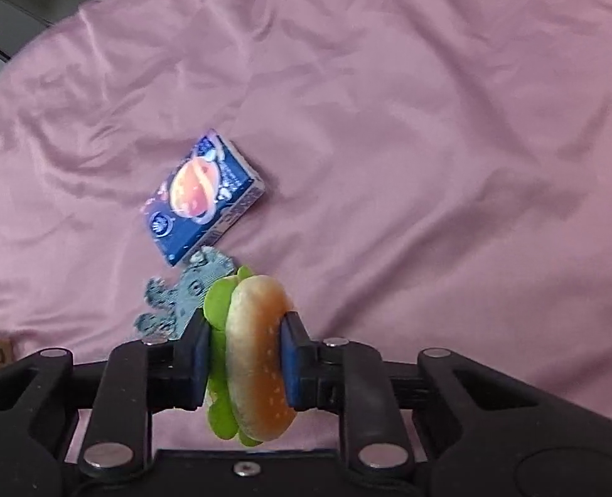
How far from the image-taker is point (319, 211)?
0.246m

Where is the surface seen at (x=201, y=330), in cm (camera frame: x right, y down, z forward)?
(-2.7, 2.2, 11.9)

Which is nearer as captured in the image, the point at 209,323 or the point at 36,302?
the point at 209,323

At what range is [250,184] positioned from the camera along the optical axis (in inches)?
9.94

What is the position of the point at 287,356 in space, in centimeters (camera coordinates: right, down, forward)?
(-0.4, 2.6, 11.2)

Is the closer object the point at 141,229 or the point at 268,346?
the point at 268,346

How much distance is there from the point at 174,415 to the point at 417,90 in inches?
8.71

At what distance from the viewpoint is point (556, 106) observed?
20.3 cm

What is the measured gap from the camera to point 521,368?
179 millimetres

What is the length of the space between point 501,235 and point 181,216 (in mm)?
175

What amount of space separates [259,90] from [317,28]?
5.7cm

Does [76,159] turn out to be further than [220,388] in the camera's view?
Yes

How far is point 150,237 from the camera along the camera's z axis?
11.83 inches

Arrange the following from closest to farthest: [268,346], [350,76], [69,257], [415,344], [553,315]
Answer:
[268,346], [553,315], [415,344], [350,76], [69,257]

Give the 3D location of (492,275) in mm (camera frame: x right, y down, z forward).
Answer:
(83, 13, 196)

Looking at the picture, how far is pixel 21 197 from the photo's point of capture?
0.396 meters

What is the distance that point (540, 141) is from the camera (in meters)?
0.202

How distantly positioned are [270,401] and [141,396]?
2.14 inches

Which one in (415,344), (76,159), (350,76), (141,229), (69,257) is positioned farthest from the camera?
(76,159)

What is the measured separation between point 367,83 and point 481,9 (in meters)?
0.085

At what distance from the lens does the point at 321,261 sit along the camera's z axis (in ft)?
0.771

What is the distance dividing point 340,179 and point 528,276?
0.109 metres

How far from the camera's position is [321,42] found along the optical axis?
27.7 cm
